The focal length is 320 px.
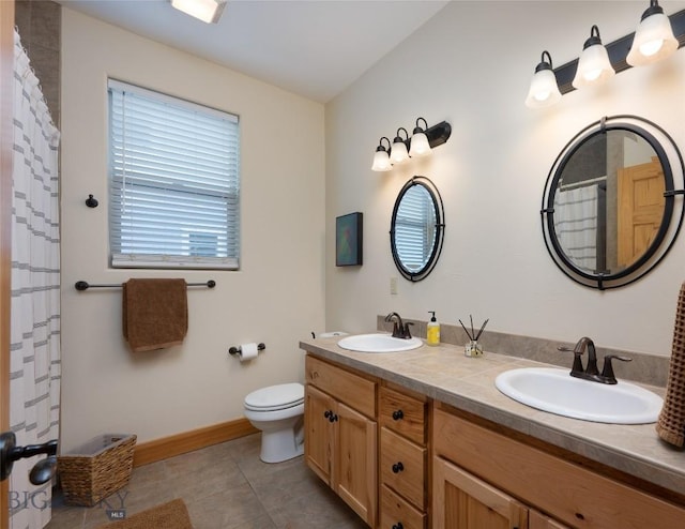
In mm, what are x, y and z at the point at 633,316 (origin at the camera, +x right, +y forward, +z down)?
(1027, 1141, 183)

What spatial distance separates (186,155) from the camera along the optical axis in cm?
230

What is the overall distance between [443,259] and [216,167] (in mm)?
1772

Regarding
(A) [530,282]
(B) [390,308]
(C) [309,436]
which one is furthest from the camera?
(B) [390,308]

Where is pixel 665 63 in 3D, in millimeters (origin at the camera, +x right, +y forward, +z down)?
(1079, 1079, -671)

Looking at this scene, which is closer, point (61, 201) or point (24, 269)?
point (24, 269)

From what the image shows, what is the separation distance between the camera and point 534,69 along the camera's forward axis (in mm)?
1424

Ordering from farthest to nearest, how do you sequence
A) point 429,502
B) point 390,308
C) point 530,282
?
point 390,308
point 530,282
point 429,502

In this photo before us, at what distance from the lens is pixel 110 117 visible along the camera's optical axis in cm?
203

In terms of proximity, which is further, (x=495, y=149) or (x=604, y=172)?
(x=495, y=149)

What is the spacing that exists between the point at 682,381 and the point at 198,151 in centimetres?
265

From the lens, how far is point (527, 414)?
858 mm

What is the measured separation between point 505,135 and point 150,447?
2.75 meters

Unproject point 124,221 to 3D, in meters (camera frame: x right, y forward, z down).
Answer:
(-1.39, 2.07, -0.28)

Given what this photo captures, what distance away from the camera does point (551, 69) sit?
1.30 meters

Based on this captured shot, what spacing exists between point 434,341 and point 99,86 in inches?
97.8

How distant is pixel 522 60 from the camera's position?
1.47 m

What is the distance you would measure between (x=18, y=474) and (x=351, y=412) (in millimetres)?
1397

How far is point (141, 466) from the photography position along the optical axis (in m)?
2.05

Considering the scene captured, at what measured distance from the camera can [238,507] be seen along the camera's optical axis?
1688 mm

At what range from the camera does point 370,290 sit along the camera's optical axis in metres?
2.34

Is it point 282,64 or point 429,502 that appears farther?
point 282,64

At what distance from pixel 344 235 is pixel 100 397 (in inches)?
74.7
